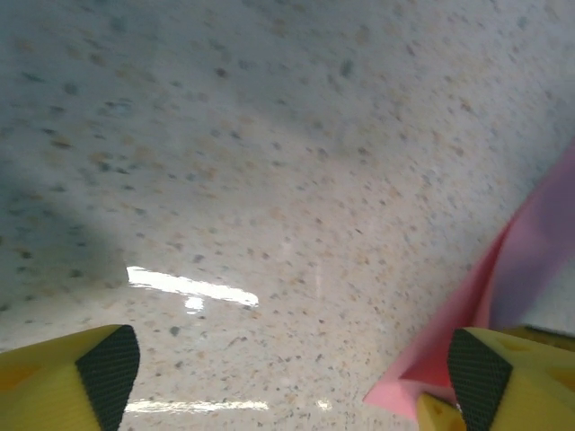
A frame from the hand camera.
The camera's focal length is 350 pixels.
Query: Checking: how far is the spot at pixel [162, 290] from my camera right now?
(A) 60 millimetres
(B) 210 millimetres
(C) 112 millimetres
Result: C
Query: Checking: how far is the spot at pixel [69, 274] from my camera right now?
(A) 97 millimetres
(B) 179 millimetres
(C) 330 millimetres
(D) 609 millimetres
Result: A
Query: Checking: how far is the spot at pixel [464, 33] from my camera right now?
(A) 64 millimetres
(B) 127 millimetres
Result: B
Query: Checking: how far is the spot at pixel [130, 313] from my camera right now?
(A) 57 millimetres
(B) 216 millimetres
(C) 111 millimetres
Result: C
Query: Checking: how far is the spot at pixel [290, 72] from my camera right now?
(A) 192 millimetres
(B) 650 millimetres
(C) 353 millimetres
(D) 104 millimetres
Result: D
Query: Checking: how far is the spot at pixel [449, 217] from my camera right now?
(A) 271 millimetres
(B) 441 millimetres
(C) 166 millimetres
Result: C
